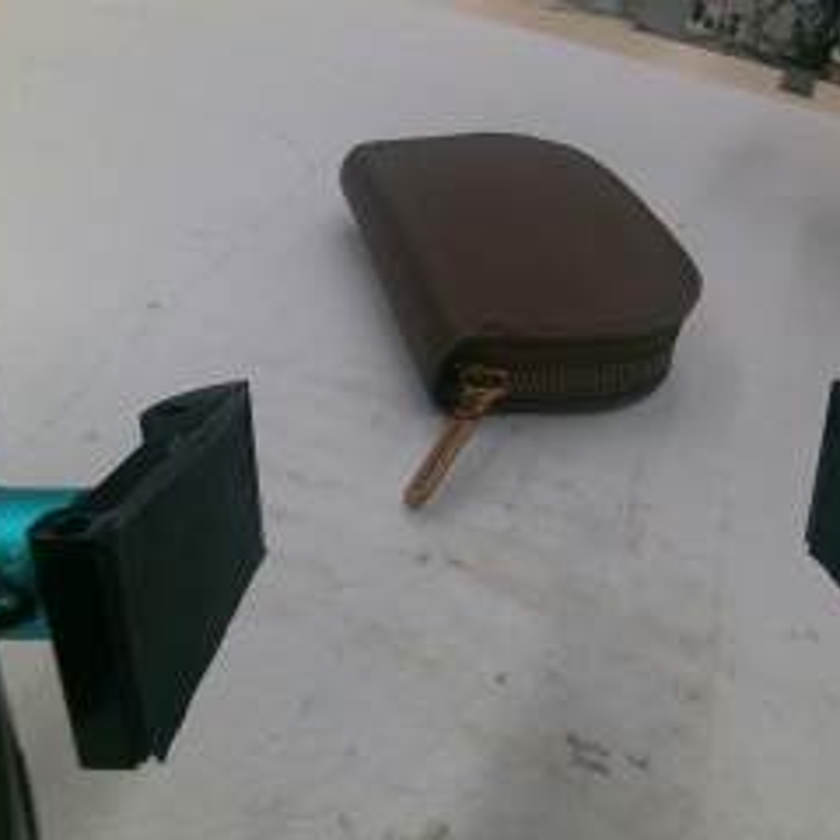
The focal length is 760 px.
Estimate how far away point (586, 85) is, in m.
0.38
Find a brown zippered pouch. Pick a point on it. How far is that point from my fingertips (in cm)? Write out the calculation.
Where the fingertips would meet: pixel (534, 470), depth ~ 11.4 cm
Brown zippered pouch: pixel (537, 274), depth ~ 19.5 cm
Forward = object depth - fingertip depth = 19.5 - 11.4 = 8.1 cm
Right of the fingertips ~ 0.8 cm
Down from the fingertips ~ -4.5 cm
Distance = sqrt(forward**2 + right**2 + down**2) = sqrt(8.1**2 + 0.8**2 + (-4.5)**2) = 9.3 cm
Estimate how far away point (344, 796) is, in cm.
12.8
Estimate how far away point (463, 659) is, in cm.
14.9
